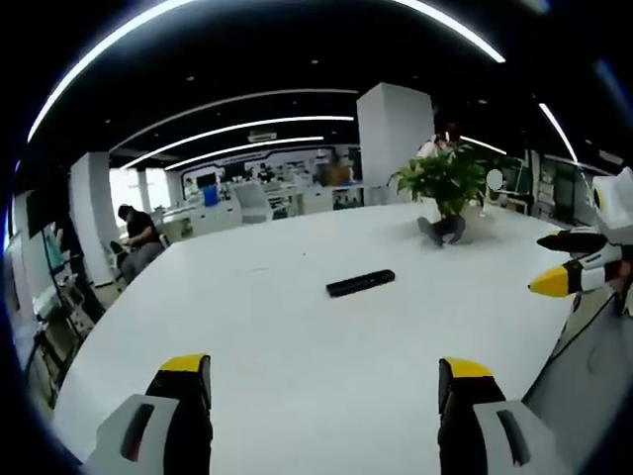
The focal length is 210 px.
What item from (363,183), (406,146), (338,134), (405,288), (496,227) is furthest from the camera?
(338,134)

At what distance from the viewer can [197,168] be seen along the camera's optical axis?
4.172m

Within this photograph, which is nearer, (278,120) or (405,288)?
(405,288)

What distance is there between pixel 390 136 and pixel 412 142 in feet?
1.287

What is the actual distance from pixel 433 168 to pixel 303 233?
55.2cm

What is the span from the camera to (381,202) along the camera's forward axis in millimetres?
3110

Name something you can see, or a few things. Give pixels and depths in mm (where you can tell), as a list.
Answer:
- black remote control (360, 284): 416 mm
- white pillar (394, 139): 2586 mm
- white table (297, 346): 287 mm
- person (136, 236)

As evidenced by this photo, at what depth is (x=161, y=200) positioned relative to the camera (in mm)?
3614

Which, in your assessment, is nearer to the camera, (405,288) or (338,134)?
(405,288)

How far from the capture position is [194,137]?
11.235ft

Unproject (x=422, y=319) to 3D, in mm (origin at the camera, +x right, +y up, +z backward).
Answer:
(159, -109, -309)

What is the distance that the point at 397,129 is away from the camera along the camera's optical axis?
99.83 inches

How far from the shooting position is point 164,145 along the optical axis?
3180 mm

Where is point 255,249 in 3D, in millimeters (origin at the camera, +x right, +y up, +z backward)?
(-247, 12, -697)

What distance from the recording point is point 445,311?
1.033ft

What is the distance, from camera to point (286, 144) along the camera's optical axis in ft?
14.855

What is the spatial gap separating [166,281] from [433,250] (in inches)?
32.40

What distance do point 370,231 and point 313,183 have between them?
2630mm
